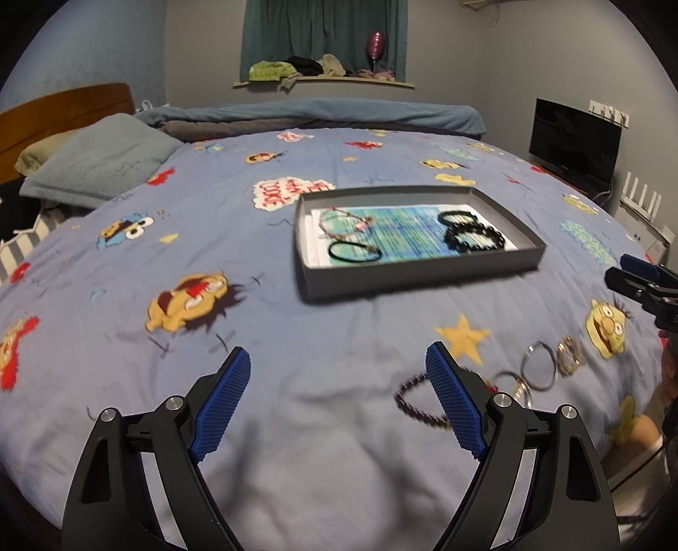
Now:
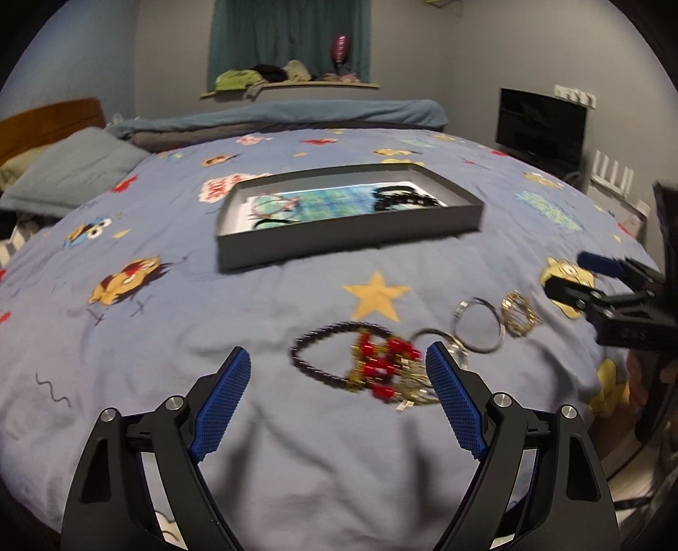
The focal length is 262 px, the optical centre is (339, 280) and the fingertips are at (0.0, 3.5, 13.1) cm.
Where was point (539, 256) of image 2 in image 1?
[586, 299]
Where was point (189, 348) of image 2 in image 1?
[296, 396]
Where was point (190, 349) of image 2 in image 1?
[297, 396]
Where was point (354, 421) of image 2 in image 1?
[451, 455]
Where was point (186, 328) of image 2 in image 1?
[288, 374]
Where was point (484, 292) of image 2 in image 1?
[545, 336]
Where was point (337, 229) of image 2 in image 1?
[423, 268]
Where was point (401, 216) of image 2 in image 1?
[480, 258]
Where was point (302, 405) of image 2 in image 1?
[408, 444]
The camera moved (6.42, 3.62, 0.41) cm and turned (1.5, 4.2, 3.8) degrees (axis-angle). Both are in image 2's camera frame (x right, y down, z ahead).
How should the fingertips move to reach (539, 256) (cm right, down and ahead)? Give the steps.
Same point in image 1: (586, 299)
Lens distortion: too large to triangulate
Depth by eye ≈ 23.5 cm
Right of the camera ≈ 23.1 cm
Down from the camera ≈ -2.7 cm
Offset = (right, down, depth) − fingertips = (23.1, -2.7, 23.5) − (0.0, 3.5, 13.1) = (23.1, -6.2, 10.4) cm
Between the fingers? no
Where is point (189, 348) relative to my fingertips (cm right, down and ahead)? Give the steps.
Same point in image 1: (296, 396)
Lens distortion: too large to triangulate
Depth by eye ≈ 14.8 cm
Right of the camera ≈ -9.9 cm
Down from the camera ≈ 4.5 cm
Offset = (right, down, depth) − fingertips = (-9.9, 4.5, 14.8) − (0.0, 3.5, 13.1) = (-9.9, 1.0, 1.7) cm
Between the fingers? no
